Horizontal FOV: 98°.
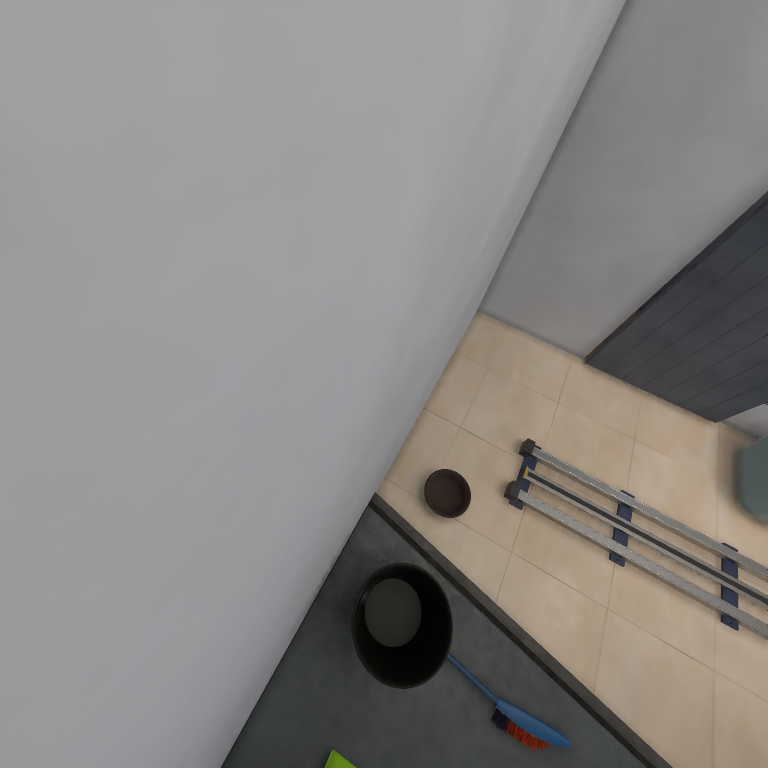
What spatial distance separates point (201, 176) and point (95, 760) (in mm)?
259

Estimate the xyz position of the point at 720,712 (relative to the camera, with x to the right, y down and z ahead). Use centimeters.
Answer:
(118.8, 116.0, 116.4)

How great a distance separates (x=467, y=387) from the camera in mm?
1732

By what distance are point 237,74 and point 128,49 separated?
22 millimetres

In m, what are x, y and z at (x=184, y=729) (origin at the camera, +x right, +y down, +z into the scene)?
(-0.178, 0.308, 0.294)

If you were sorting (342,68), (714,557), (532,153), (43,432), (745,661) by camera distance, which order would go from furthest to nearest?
(714,557) → (745,661) → (532,153) → (342,68) → (43,432)

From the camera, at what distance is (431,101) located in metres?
0.14

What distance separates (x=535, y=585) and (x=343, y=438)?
4.596ft

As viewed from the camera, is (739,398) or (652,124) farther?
(739,398)

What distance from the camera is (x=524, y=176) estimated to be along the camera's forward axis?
2.258ft

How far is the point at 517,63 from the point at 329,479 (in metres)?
0.38

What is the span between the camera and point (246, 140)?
0.241 ft

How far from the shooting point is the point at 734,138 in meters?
1.00

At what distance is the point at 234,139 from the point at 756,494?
2.26 metres

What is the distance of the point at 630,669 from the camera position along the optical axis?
1.20 m

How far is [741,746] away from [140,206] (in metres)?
2.08

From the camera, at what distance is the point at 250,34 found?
0.06 metres

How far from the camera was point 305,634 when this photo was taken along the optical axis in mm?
1063

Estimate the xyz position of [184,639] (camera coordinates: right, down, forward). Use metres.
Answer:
(-0.113, 0.145, 0.187)

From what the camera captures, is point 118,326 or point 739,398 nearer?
point 118,326

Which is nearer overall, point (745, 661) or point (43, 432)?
point (43, 432)

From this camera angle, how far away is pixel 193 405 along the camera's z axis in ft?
0.33

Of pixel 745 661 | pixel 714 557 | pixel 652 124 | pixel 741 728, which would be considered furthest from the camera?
pixel 714 557
